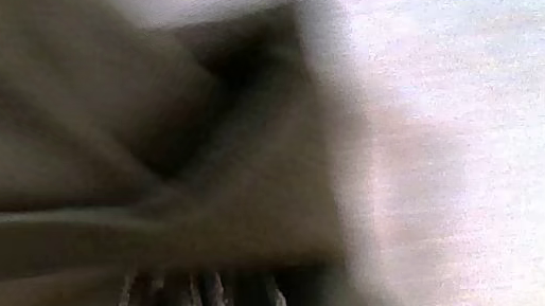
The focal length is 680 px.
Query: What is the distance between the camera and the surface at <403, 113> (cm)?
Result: 13.9 centimeters
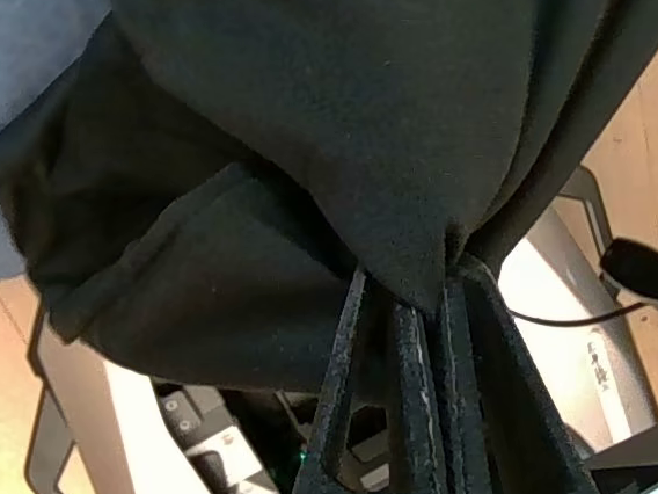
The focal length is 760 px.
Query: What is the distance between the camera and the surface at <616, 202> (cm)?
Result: 97.2 centimeters
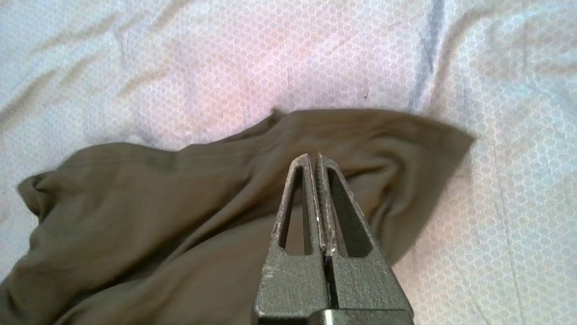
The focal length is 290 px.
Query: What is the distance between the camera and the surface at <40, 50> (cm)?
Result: 35.1 centimeters
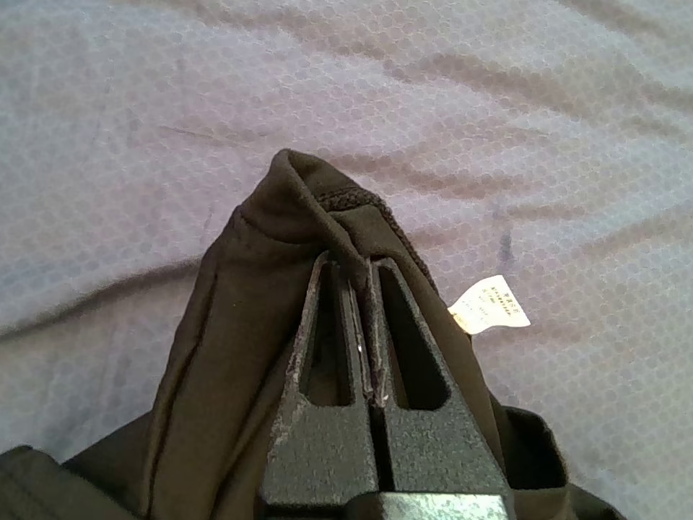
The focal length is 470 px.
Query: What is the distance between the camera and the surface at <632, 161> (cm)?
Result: 28.5 centimeters
